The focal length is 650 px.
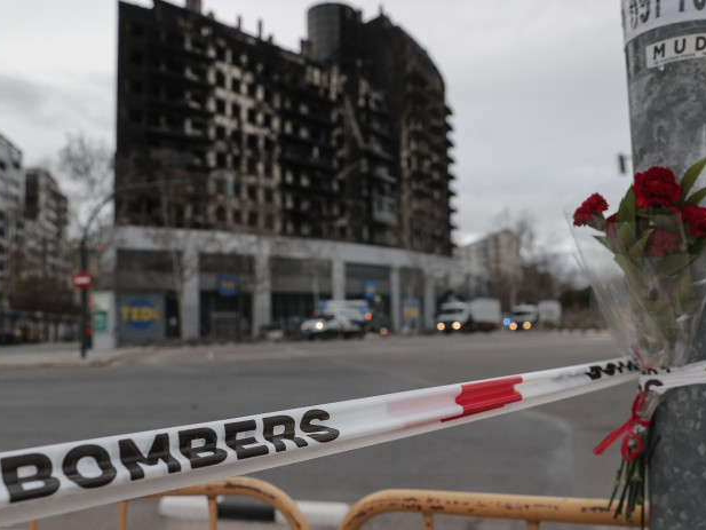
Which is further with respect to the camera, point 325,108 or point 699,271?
point 325,108

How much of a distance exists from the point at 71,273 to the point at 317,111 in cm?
3517

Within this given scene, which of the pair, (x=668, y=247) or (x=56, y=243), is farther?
(x=56, y=243)

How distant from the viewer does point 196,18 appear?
2288 inches

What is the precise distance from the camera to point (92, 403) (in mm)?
10607

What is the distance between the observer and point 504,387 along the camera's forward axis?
207cm

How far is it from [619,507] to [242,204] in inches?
2075

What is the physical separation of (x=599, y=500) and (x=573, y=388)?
15.0 inches

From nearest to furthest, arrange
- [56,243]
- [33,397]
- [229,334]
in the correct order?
[33,397] < [56,243] < [229,334]

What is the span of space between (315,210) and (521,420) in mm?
56976

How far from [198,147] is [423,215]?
28.1 metres

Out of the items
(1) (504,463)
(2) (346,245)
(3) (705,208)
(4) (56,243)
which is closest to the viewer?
(3) (705,208)

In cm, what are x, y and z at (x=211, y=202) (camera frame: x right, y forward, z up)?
(-1036, 4776, 460)

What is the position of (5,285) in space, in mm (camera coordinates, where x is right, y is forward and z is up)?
(-31189, 59016, -1845)

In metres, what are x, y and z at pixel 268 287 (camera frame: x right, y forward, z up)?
(-6.15, 47.42, -1.66)

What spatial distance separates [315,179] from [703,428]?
6426 cm

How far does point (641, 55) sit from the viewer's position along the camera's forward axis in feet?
6.34

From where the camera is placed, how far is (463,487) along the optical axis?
208 inches

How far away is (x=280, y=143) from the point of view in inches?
2487

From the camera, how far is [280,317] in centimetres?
5411

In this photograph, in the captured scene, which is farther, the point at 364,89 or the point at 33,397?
the point at 364,89

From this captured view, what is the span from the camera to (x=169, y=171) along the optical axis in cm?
4490

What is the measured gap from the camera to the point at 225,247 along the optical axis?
156 feet
